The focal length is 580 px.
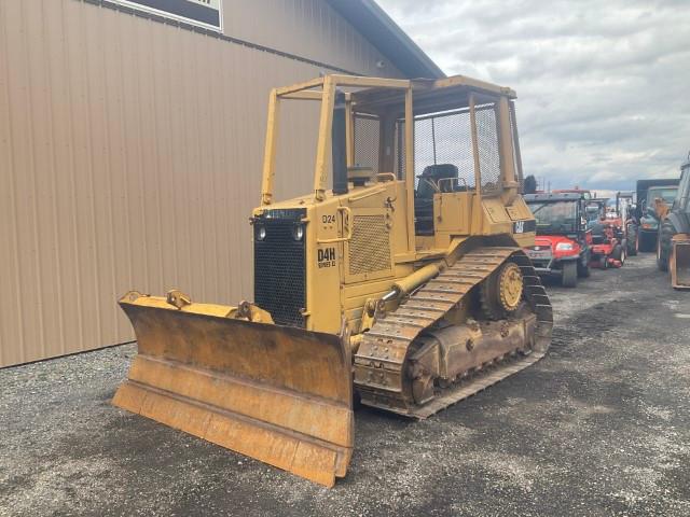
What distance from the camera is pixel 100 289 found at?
802 cm

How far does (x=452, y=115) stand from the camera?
6.89 meters

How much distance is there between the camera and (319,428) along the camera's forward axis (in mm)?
4309

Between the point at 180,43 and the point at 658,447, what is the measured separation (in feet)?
26.7

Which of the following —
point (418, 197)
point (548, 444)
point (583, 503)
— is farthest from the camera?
point (418, 197)

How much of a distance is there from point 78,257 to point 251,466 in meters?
4.71

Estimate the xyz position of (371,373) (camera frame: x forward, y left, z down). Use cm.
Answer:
(513, -23, 102)

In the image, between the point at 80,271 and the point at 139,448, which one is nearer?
the point at 139,448

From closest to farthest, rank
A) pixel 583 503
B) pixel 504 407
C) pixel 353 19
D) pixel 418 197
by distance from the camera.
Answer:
pixel 583 503, pixel 504 407, pixel 418 197, pixel 353 19

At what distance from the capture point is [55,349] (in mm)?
7574

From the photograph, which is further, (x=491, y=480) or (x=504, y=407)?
(x=504, y=407)

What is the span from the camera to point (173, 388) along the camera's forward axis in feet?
18.0

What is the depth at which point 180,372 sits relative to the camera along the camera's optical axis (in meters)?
5.54

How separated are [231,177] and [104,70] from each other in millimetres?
2555

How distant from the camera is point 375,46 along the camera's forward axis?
40.5ft

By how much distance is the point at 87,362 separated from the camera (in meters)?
7.52

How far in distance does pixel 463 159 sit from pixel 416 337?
2.34 metres

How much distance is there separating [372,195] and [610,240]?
14.8 m

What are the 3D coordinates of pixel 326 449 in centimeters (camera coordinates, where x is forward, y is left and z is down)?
(419, 14, 138)

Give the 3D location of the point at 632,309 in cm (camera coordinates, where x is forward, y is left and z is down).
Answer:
(1095, -543, 97)

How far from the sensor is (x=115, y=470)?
14.4 ft

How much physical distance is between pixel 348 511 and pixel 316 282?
2156mm
